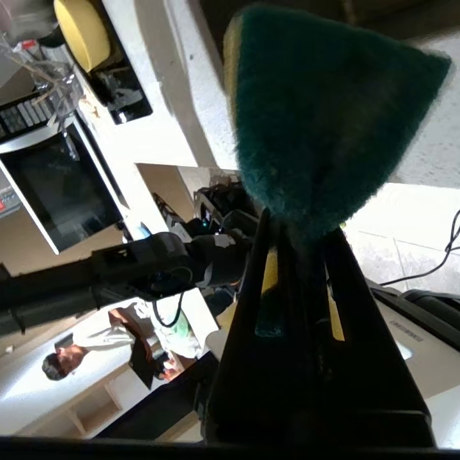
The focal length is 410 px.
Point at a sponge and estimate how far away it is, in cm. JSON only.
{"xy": [334, 88], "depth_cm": 9.3}
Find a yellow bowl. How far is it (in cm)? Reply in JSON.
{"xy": [78, 18], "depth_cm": 67.0}
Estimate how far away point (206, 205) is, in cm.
267.8
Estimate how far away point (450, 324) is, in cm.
50.1
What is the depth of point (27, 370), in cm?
295.5
